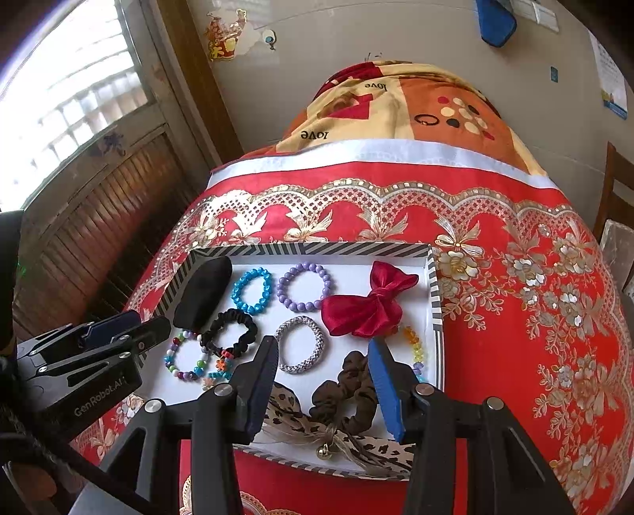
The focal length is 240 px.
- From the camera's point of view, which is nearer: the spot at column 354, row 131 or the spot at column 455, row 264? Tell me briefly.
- Looks like the spot at column 455, row 264.
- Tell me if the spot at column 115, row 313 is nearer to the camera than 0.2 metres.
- No
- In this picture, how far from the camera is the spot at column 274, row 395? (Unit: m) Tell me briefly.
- I'd say 0.171 metres.
